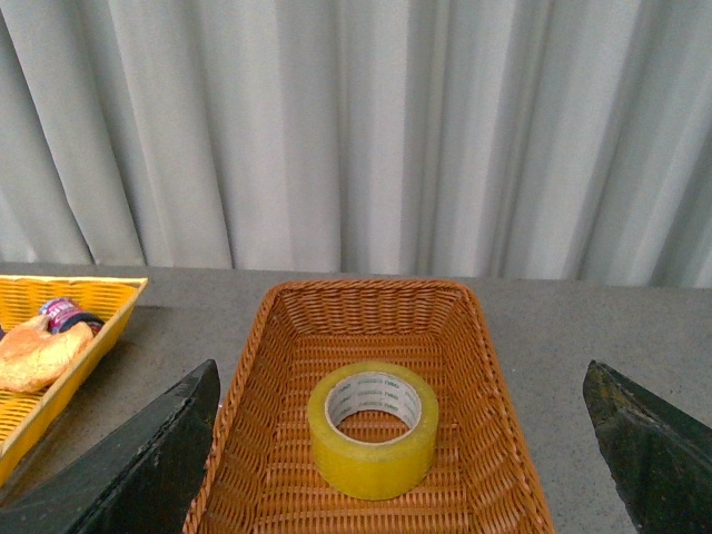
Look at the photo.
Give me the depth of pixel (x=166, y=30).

Approximately 51.7 cm.

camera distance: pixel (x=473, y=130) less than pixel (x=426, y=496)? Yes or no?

No.

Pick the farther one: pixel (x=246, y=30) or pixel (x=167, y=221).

Pixel (x=167, y=221).

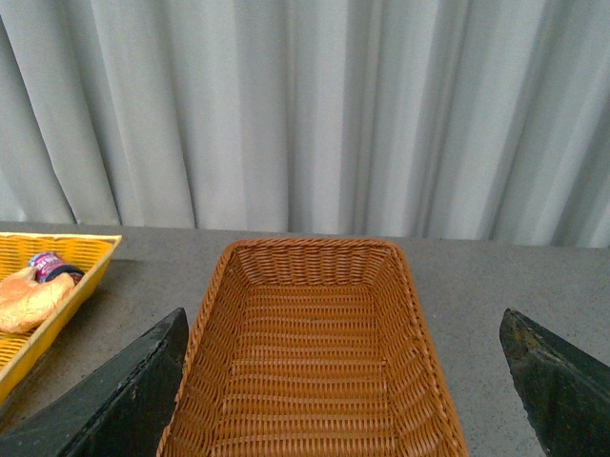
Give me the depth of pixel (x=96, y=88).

Approximately 59.3 cm.

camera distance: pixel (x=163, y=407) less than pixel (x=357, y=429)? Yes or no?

Yes.

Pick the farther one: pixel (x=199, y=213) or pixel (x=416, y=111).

Pixel (x=199, y=213).

